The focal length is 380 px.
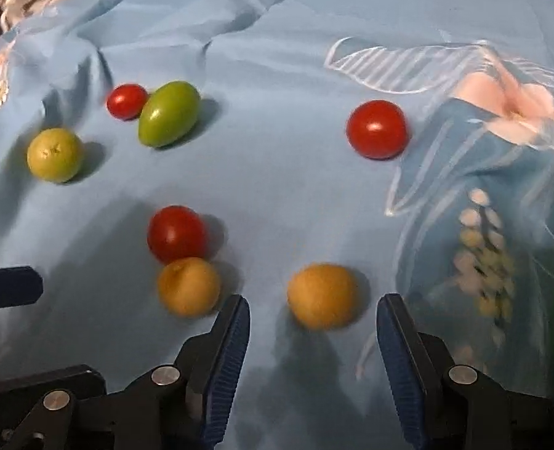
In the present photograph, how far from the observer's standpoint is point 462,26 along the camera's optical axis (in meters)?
0.257

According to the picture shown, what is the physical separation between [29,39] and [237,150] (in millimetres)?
350

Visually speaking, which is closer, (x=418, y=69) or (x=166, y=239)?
(x=166, y=239)

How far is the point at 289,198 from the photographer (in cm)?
18.8

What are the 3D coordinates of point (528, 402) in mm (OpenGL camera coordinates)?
(54, -41, -64)

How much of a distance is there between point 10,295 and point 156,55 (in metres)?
0.190

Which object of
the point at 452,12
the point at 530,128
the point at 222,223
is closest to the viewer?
the point at 530,128

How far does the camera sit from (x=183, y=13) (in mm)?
278

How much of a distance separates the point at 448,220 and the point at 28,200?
25.0 centimetres

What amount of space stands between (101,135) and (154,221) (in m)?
0.120

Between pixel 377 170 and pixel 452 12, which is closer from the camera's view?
pixel 377 170

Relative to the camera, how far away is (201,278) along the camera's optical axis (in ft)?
0.479

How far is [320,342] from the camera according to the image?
144 millimetres

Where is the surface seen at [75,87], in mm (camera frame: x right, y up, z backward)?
(-157, 102, -247)

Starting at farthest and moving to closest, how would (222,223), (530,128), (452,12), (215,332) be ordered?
(452,12)
(222,223)
(530,128)
(215,332)

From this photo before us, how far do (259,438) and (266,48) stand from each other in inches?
8.41

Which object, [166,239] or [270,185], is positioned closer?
[166,239]

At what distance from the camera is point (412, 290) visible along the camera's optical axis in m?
0.137

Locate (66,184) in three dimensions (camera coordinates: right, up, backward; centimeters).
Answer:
(-13.9, 2.4, -22.1)

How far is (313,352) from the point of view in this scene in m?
0.142

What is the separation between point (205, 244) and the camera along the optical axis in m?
0.168

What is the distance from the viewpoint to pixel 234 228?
18.3 cm

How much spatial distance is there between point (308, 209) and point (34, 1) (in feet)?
2.324
